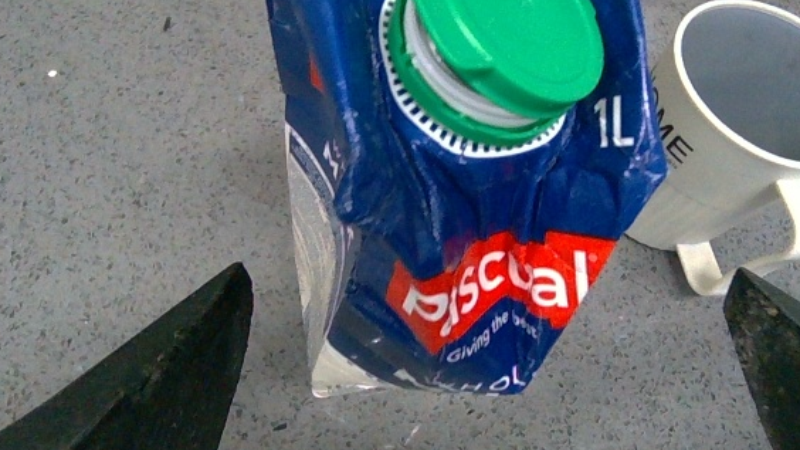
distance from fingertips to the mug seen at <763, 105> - 23 cm
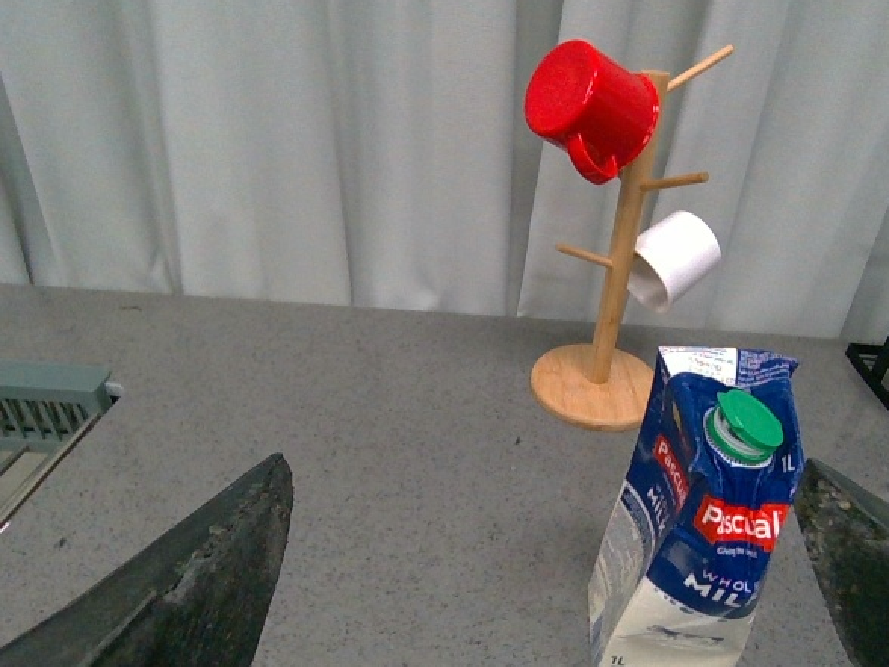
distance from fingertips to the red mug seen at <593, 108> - 35 cm
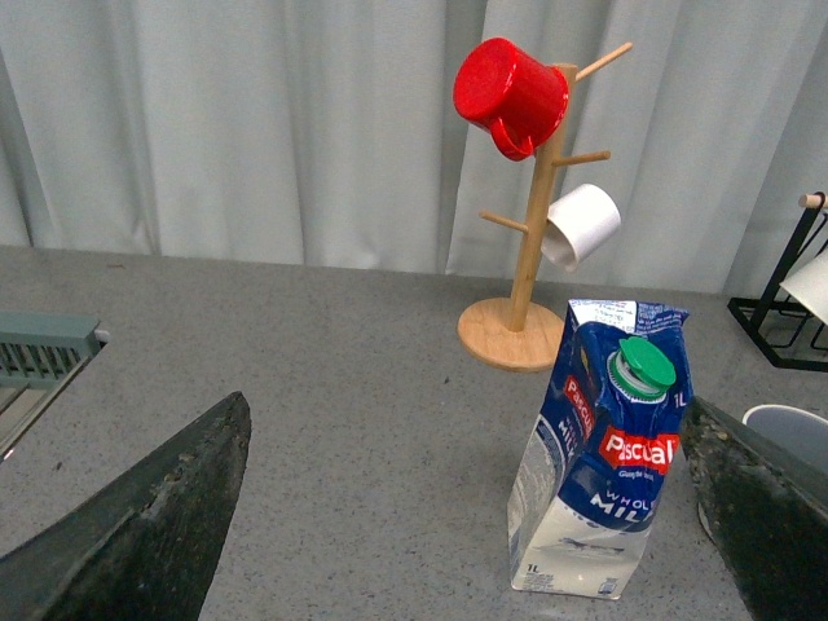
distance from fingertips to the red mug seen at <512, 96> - 36 cm
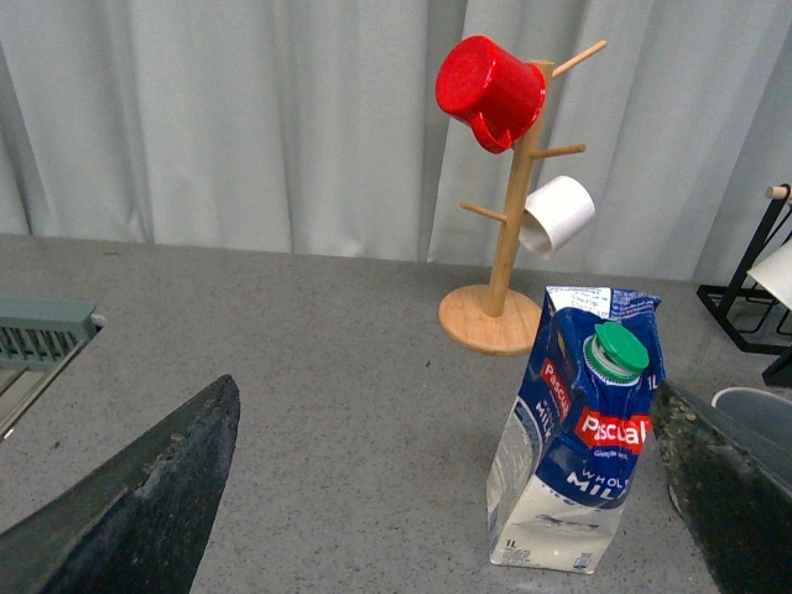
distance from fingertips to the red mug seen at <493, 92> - 35 cm
